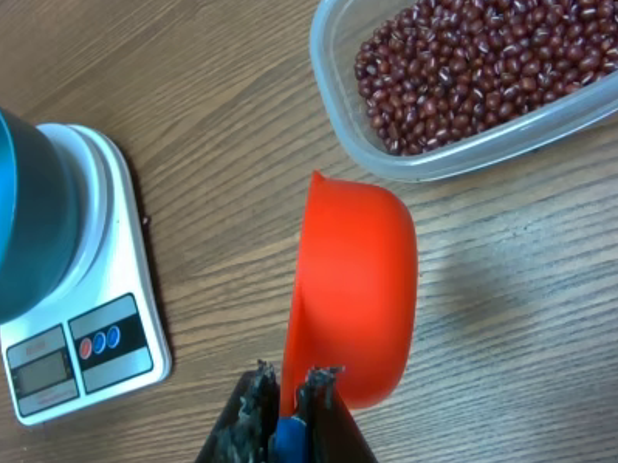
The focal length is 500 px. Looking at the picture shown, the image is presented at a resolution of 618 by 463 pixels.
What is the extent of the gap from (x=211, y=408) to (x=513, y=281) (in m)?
0.20

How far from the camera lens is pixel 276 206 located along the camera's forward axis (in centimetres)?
33.0

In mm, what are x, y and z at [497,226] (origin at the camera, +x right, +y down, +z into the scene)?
(100, -3, 268)

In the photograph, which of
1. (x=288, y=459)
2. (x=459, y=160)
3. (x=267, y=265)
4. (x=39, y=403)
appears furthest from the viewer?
(x=39, y=403)

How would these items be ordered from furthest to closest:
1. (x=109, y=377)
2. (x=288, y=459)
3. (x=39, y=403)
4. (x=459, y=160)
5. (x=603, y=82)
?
1. (x=39, y=403)
2. (x=109, y=377)
3. (x=459, y=160)
4. (x=603, y=82)
5. (x=288, y=459)

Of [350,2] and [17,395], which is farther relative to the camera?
[17,395]

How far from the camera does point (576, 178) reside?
10.02 inches

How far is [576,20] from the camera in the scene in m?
0.22

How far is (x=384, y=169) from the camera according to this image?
0.22 m

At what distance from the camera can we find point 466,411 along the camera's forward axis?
26.2 cm

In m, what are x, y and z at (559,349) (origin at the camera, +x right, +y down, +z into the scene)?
(0.122, 0.057, 0.247)

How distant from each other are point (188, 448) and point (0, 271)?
0.16m

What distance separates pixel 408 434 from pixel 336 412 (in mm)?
219

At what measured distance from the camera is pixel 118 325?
0.35 meters

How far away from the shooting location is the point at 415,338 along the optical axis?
279 millimetres

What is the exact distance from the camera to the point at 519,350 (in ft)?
0.84

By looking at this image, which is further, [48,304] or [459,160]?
[48,304]

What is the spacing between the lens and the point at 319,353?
11.4 cm

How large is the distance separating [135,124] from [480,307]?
0.961 feet

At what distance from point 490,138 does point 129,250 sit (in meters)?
0.25

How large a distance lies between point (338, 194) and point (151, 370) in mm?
258

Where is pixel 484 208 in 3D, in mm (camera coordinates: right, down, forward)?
(94, -13, 272)

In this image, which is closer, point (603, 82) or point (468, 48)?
point (603, 82)
